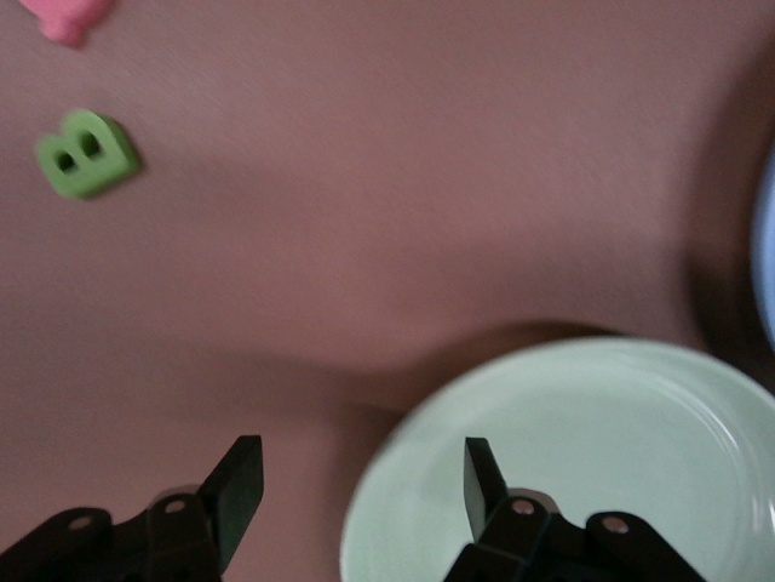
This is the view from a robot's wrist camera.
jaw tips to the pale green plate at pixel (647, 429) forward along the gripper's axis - 1.5 inches
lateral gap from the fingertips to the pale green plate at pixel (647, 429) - Right 4.7 inches
